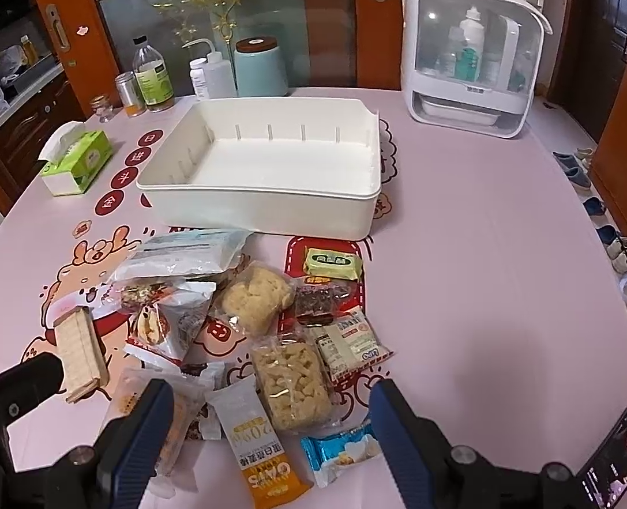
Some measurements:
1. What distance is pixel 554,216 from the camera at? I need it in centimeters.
49.2 centimeters
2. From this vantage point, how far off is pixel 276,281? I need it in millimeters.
383 millimeters
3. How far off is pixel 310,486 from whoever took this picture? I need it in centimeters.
26.9 centimeters
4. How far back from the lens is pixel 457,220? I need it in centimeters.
47.9 centimeters
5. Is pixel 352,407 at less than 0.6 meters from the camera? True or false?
true
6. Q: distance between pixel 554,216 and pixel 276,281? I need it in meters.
0.474 meters
